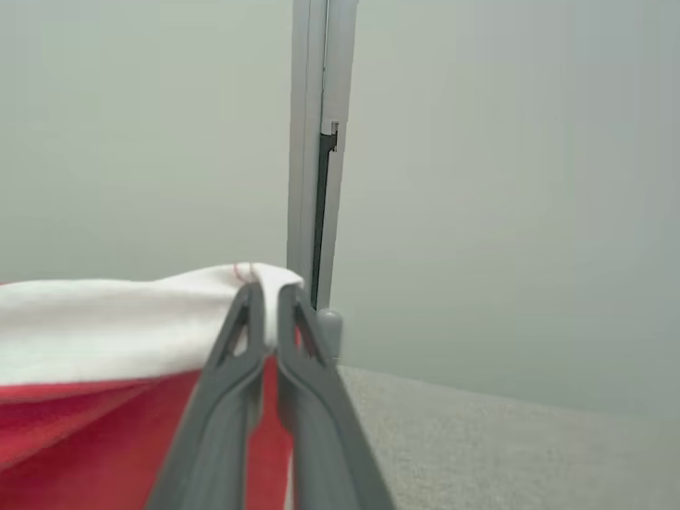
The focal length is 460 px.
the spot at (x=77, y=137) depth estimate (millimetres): 605
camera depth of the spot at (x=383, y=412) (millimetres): 321
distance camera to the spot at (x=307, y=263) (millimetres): 631
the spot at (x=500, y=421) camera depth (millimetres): 334
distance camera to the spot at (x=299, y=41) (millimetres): 515
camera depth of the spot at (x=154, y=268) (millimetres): 667
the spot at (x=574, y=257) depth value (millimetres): 567
